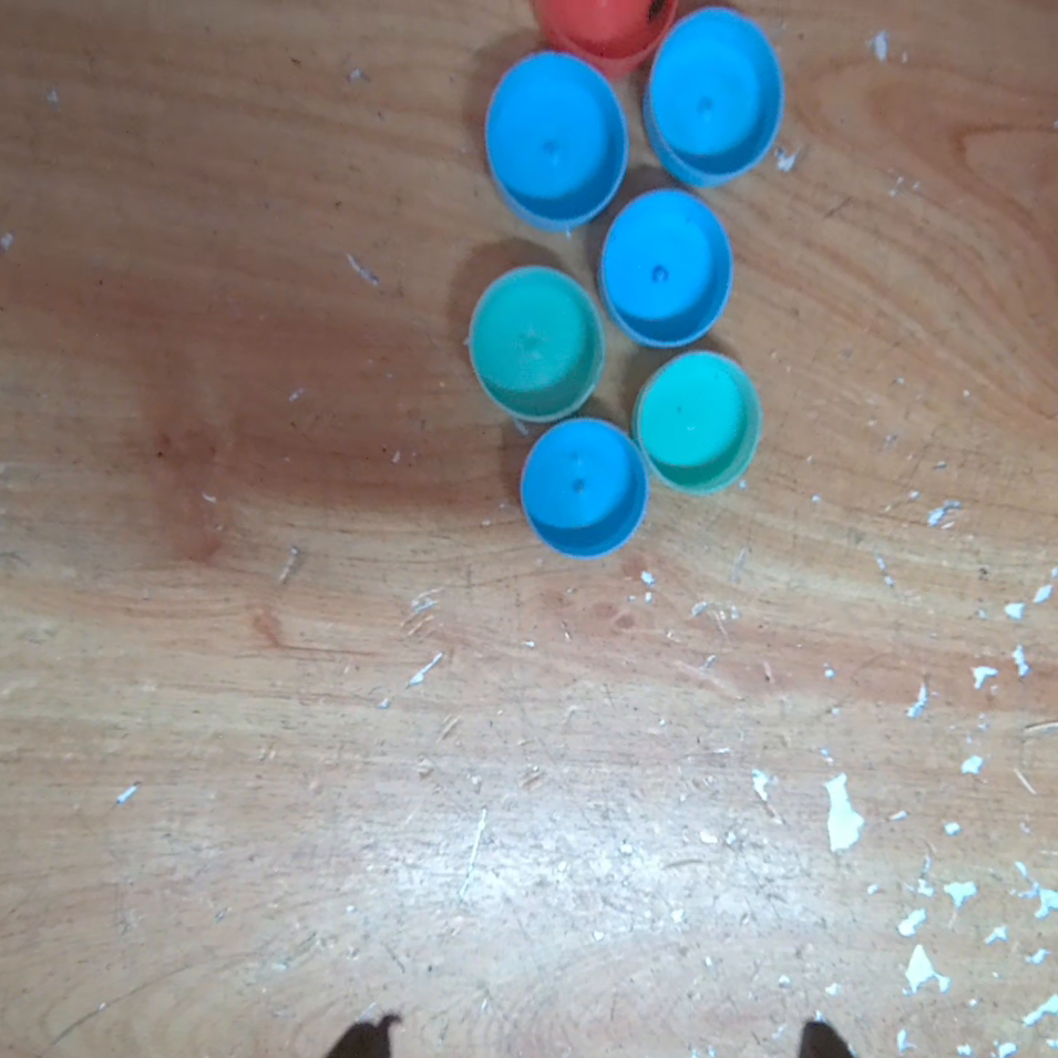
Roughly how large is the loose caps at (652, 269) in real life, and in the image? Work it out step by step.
Physical size ≈ 2.7 cm
Opposite edges: (598, 269), (732, 269)
Size in the image = 732 - 598 = 134 px
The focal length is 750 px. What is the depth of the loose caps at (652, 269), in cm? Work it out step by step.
Depth = focal length × physical size / size in the image = 750 × 2.7 / 134 = 15.1 cm
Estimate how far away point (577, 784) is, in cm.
17.6
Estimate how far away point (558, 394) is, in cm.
15.2
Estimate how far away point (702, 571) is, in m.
0.170
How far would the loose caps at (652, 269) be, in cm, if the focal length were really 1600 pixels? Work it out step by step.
Depth = focal length × physical size / size in the image = 1600 × 2.7 / 134 = 32.2 cm
